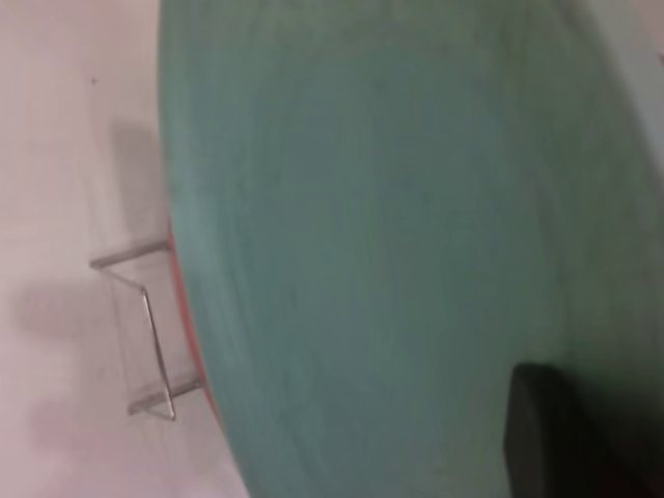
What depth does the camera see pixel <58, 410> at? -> 35.1 cm or so.
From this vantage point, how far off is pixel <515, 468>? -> Roughly 12.1 cm.
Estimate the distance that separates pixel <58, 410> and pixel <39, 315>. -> They're about 5.3 cm apart.
